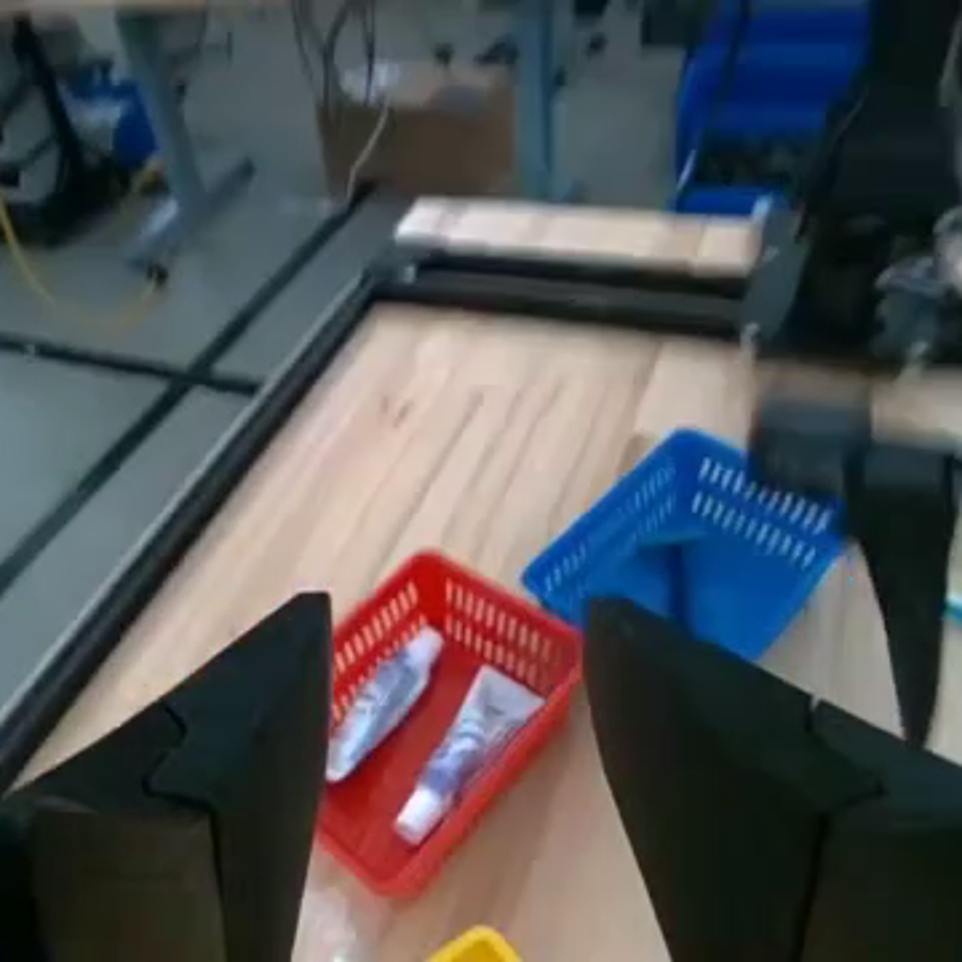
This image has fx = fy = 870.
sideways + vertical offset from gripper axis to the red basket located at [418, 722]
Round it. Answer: Right by 1 cm, down by 21 cm.
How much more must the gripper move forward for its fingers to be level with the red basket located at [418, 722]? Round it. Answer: Roughly 28 cm.
